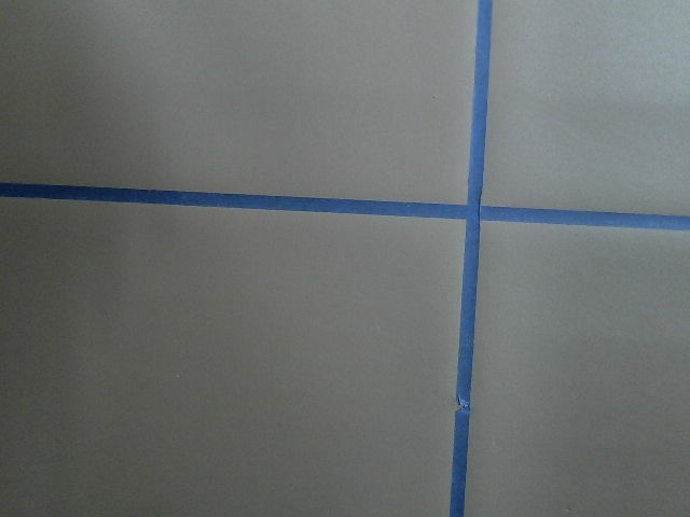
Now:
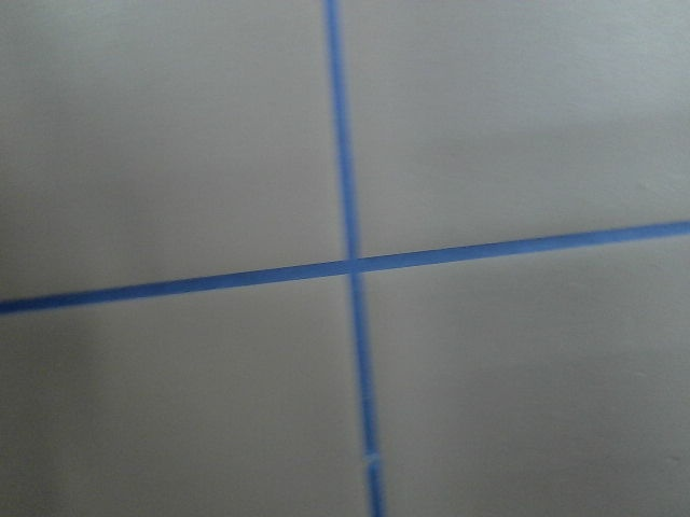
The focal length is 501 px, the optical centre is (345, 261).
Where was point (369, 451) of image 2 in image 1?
[459, 398]
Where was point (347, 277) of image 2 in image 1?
[463, 222]
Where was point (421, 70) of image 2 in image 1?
[573, 21]
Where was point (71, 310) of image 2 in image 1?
[182, 215]
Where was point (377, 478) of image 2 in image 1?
[464, 425]
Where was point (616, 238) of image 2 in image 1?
out of view
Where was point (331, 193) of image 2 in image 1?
[461, 135]
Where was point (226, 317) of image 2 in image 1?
[337, 244]
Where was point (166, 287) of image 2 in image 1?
[281, 205]
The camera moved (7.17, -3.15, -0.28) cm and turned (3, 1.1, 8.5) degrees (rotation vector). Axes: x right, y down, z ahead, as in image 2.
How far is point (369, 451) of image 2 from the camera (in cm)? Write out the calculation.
Match in image 1: (459, 398)
Lens distortion: small
With the camera's turn undone = (459, 398) rotated by (-3, -1.1, -8.5) degrees = (472, 408)
Disparity in x = 472 - 369 = 103 px
Pixels from centre = 472 - 345 = 127 px
Depth = (focal length * move right - pixels from centre * move ahead) / disparity = (501 * 7.17 - 127 * (-0.28)) / 103 = (3592.17 - (-35.56)) / 103 = 3627.73 / 103 = 35.2 cm
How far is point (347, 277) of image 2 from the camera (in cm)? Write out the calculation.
Match in image 1: (463, 222)
Lens distortion: small
With the camera's turn undone = (463, 222) rotated by (-3, -1.1, -8.5) degrees = (447, 232)
Disparity in x = 447 - 347 = 100 px
Pixels from centre = 447 - 345 = 102 px
Depth = (focal length * move right - pixels from centre * move ahead) / disparity = (501 * 7.17 - 102 * (-0.28)) / 100 = (3592.17 - (-28.56)) / 100 = 3620.73 / 100 = 36.2 cm
